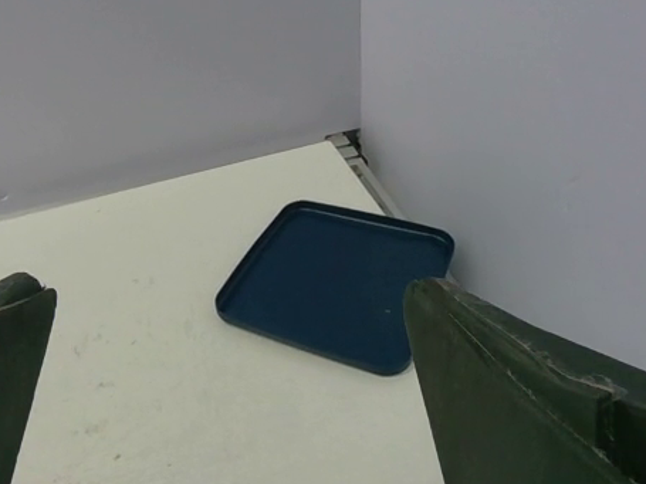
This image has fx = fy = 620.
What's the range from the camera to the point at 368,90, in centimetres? 77.4
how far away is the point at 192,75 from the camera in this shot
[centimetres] 71.0
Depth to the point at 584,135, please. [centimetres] 43.0
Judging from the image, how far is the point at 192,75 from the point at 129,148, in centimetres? 12.1
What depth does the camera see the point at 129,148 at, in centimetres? 74.1
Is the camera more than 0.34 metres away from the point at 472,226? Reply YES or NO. YES
